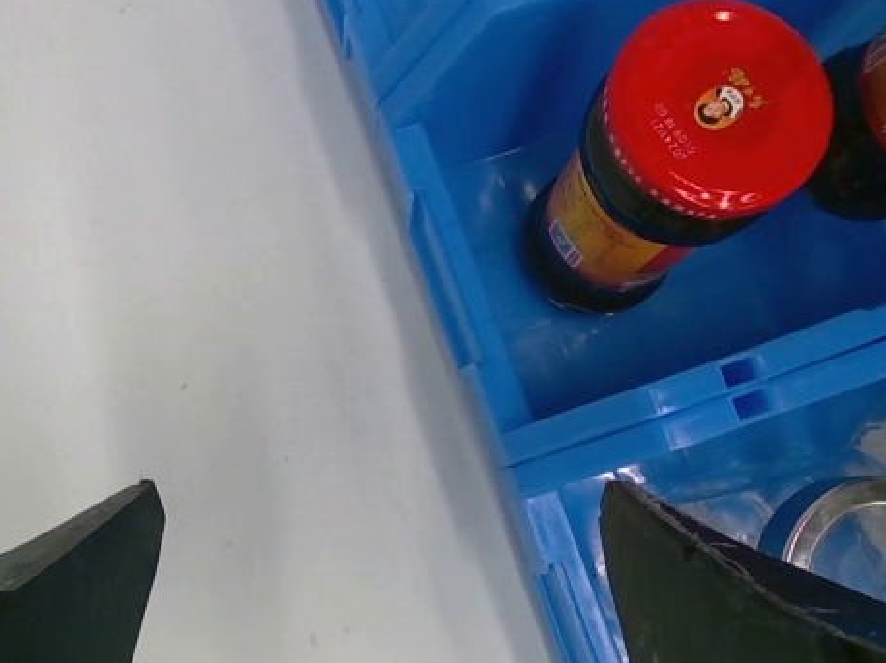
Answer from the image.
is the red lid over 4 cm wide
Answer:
Yes.
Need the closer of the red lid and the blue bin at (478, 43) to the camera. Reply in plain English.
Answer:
That would be the red lid.
